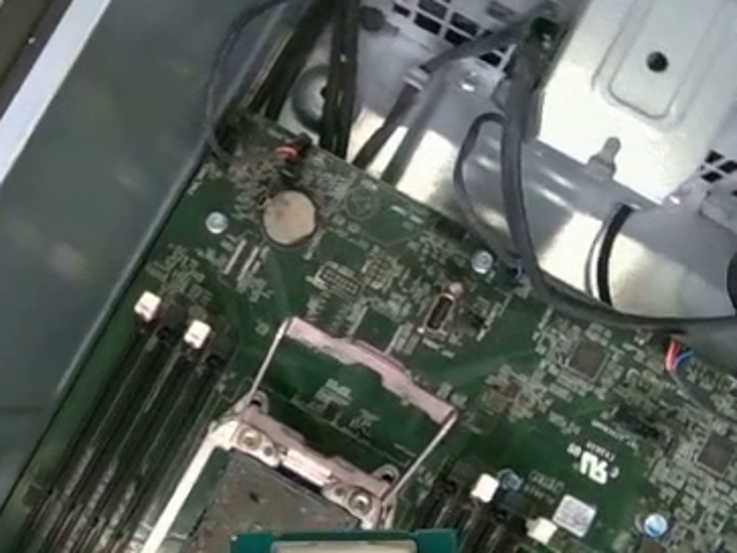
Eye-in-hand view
Prompt: depth of the socket at column 286, row 507
Measure in inches. Just the number.
Response: 11.3

Prompt: depth of the spot at column 648, row 169
Measure in inches. Just the number.
Response: 9.1

Prompt: depth of the spot at column 367, row 102
Measure in inches. Just the number.
Response: 13.0

Prompt: depth of the spot at column 280, row 61
Measure in inches. Just the number.
Response: 12.9

Prompt: depth of the spot at column 118, row 29
Measure in inches. Just the number.
Response: 6.9

Prompt: depth of the spot at column 537, row 134
Measure in inches. Just the number.
Response: 9.1

Prompt: What distance separates the spot at column 460, row 444 from the camera? Measure in inches. Just the number.
Response: 11.7

Prompt: I need to know: is the spot at column 23, row 404 over 20 inches from the camera?
Response: no

